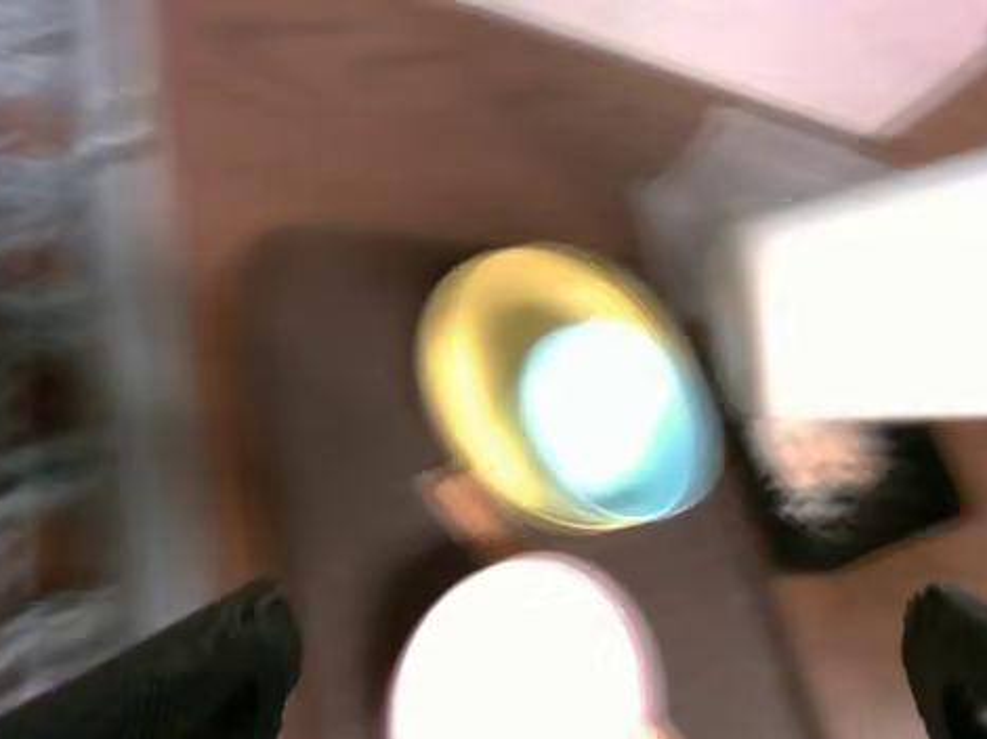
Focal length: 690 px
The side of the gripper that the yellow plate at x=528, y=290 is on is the left.
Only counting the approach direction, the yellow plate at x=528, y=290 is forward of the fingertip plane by 34 cm.
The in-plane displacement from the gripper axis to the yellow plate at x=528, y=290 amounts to 4 cm to the left and 7 cm down.
